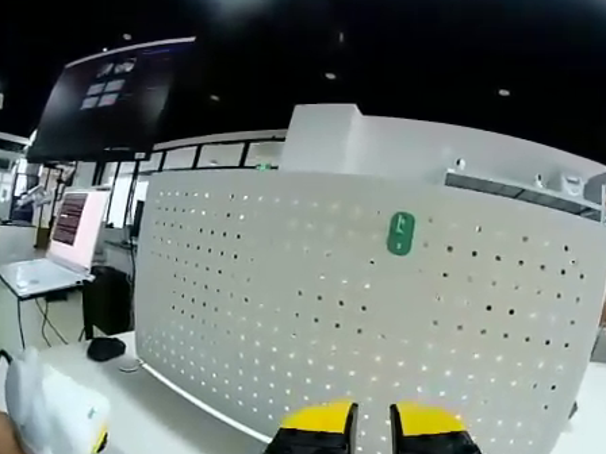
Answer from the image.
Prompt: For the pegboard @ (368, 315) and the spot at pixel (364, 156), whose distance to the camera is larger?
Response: the spot at pixel (364, 156)

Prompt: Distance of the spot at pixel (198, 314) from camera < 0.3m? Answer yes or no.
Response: no

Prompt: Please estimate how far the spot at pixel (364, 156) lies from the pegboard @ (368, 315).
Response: 2.793m

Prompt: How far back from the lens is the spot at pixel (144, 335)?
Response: 0.466m

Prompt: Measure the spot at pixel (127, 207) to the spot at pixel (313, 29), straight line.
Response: 4.791m

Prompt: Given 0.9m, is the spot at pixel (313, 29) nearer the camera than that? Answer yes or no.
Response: no

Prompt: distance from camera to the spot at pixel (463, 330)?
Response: 0.239m

